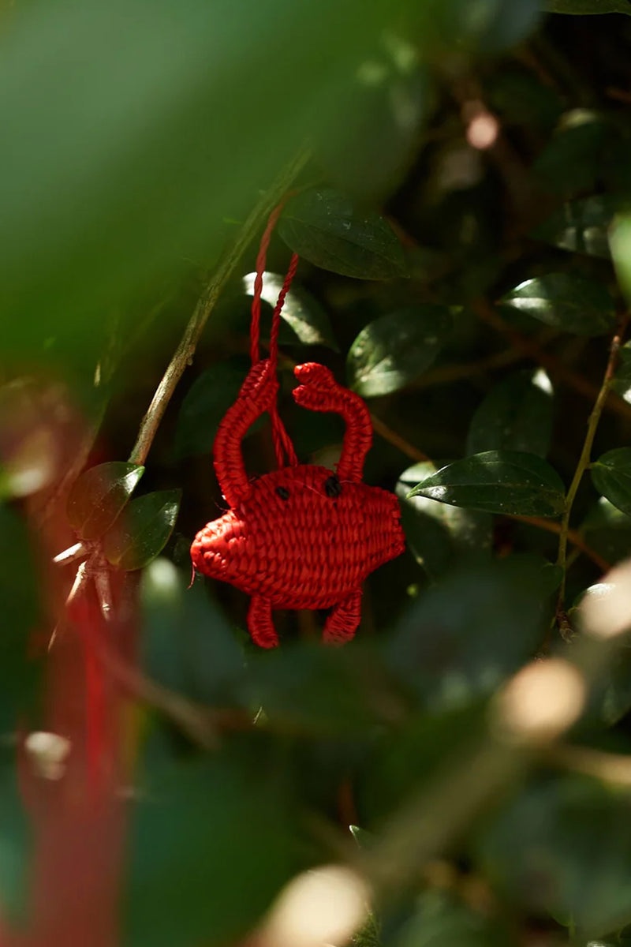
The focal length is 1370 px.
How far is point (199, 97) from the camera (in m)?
0.186
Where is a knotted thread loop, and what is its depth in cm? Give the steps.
Pixel: (255, 322)
Endpoints: (273, 210), (280, 466)
Size in pixels = √((280 - 273)² + (466 - 210)²) = 256 px
Real size ≈ 6.7 cm
Depth = focal length × real size / size in pixels = 1370 × 6.7 / 256 = 35.9 cm
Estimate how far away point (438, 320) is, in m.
0.401
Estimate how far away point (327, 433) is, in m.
0.398
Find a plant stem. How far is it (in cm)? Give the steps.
Pixel: (207, 309)
Endpoints: (129, 460), (303, 151)
Size in pixels = √((303 - 129)² + (460 - 151)²) = 355 px
Real size ≈ 8.8 cm
Depth = focal length × real size / size in pixels = 1370 × 8.8 / 355 = 34.0 cm
